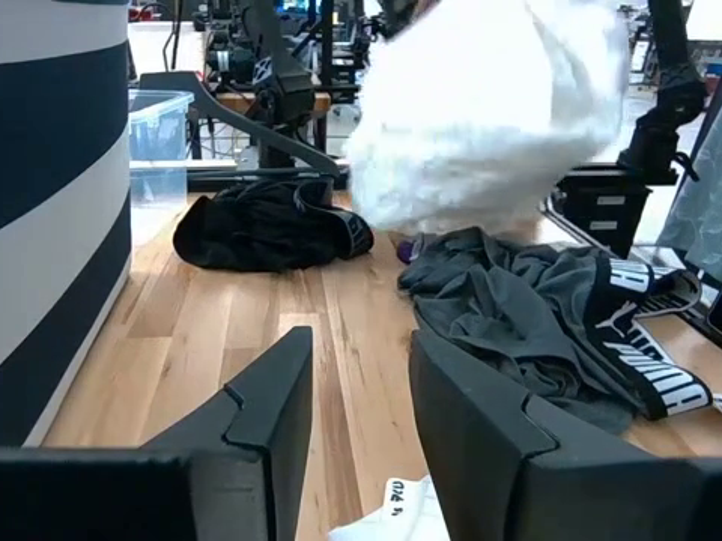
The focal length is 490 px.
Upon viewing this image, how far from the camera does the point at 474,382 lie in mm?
79

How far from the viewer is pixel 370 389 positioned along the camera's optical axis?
0.354 m

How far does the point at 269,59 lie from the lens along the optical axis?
66.0 centimetres

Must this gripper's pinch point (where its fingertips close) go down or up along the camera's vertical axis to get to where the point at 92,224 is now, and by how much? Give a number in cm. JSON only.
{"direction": "up", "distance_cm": 5.3}

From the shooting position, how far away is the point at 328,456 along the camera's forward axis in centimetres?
29.4

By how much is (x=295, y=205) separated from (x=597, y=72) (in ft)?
1.052

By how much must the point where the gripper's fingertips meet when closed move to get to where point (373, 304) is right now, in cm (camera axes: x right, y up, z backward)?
(1.0, -1.2, -35.9)

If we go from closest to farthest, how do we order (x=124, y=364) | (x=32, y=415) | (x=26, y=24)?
1. (x=26, y=24)
2. (x=32, y=415)
3. (x=124, y=364)

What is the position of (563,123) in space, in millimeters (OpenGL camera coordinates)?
(187, 137, -471)

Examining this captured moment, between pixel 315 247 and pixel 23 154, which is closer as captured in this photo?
pixel 23 154

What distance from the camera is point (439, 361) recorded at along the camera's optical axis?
0.088 m

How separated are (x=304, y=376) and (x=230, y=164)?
2.585 feet

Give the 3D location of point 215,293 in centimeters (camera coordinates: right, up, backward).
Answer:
(-14.2, -2.3, -46.6)

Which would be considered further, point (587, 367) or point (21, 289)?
point (587, 367)

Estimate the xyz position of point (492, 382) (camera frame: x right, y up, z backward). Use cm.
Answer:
(2.1, -1.8, -7.9)

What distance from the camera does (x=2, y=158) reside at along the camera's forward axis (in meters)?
0.207

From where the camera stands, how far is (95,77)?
29.7 cm

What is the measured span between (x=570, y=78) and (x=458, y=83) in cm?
9.9

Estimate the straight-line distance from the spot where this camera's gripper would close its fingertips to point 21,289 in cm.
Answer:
22.4

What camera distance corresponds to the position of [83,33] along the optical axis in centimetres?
26.8

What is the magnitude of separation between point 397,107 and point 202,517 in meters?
0.505

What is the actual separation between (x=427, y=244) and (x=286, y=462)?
1.544 feet

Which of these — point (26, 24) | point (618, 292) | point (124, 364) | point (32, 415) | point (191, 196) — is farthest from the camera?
point (191, 196)

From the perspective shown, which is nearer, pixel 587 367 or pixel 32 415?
pixel 32 415

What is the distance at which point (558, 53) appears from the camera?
0.452 m

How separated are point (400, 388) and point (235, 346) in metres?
0.137

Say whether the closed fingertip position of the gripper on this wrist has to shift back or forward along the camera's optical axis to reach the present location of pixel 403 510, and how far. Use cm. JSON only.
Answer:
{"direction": "forward", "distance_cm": 14.1}
